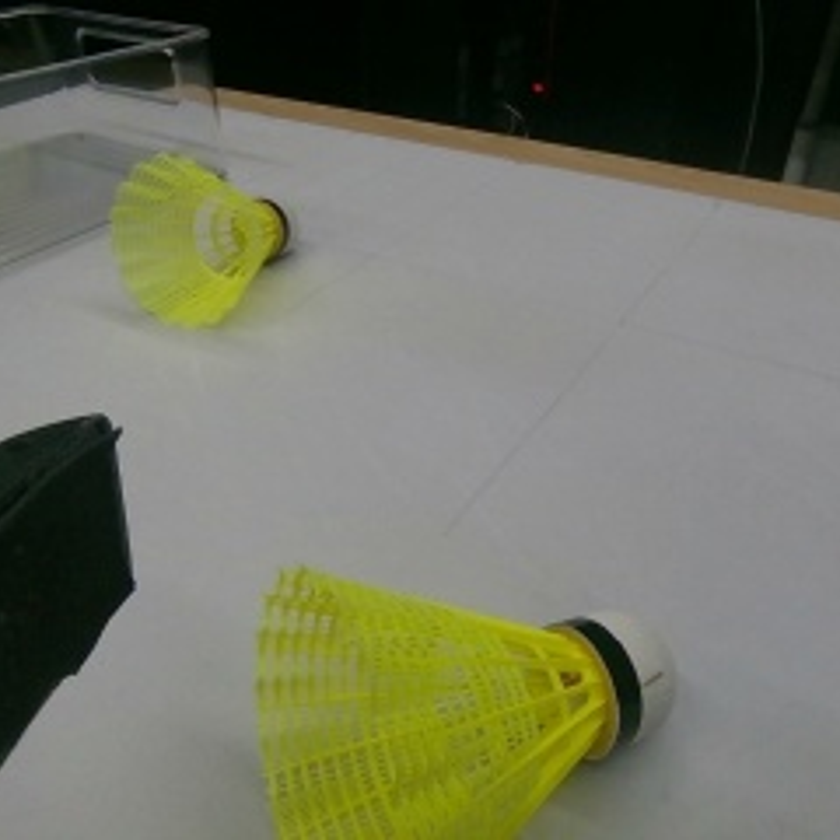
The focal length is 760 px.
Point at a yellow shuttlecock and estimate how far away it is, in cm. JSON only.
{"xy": [512, 708], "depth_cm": 12.5}
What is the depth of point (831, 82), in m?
1.321
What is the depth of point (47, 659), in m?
0.071
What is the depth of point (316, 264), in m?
0.340
